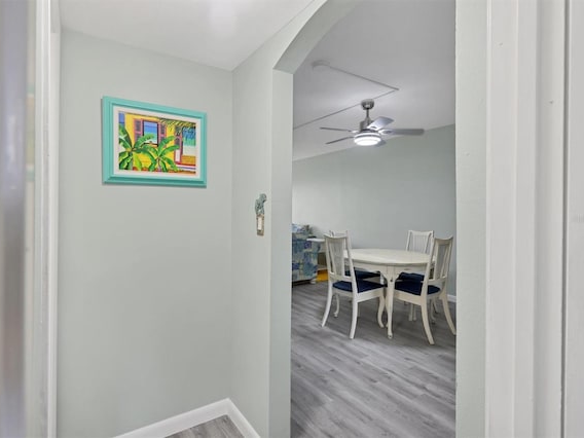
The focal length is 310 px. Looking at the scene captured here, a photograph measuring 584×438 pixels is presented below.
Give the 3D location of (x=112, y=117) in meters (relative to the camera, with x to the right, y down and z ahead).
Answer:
(-0.99, -0.56, 1.67)

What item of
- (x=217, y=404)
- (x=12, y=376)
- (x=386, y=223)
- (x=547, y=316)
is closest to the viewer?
(x=12, y=376)

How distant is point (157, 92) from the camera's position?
1821 millimetres

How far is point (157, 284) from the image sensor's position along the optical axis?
185cm

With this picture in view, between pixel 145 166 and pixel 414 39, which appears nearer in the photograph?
pixel 145 166

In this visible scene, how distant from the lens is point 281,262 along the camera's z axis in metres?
1.72

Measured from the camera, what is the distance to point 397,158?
5.54 m

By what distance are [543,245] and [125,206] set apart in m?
1.84

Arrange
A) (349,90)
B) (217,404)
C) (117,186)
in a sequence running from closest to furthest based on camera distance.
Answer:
(117,186)
(217,404)
(349,90)

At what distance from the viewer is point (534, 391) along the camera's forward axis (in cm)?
49

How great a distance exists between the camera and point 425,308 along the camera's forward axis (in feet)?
10.4

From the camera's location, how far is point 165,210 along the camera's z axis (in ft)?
6.10

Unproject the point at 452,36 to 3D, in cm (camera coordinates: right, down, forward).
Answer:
(114, -130, 226)

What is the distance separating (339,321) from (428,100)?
2804 millimetres

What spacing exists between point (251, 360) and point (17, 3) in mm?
1930

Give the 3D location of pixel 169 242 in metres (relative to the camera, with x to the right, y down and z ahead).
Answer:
(-0.76, 0.14, 1.88)

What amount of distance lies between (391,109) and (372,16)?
2150 mm

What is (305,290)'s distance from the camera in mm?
5227

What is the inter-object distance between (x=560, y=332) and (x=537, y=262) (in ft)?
0.34

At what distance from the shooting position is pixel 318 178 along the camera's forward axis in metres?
7.43

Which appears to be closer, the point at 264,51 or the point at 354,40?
the point at 264,51

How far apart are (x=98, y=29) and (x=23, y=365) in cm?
193
